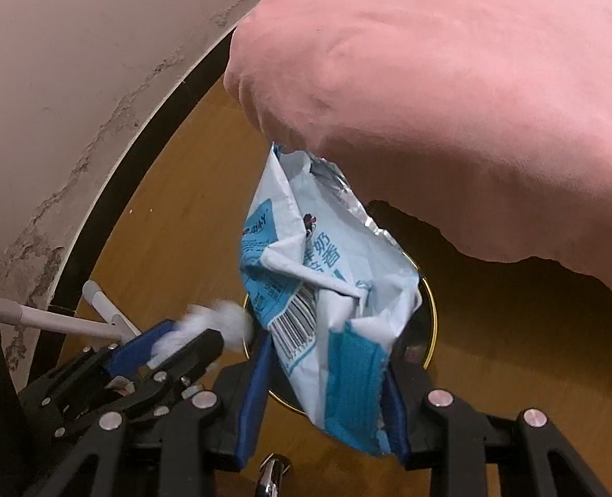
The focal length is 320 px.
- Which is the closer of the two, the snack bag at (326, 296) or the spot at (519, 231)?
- the snack bag at (326, 296)
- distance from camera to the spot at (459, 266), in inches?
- 23.0 inches
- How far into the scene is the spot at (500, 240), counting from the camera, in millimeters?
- 309 millimeters
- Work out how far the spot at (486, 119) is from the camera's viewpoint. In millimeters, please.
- 219 millimeters
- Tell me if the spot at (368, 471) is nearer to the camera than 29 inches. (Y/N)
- Y
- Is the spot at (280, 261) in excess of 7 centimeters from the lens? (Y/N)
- Y
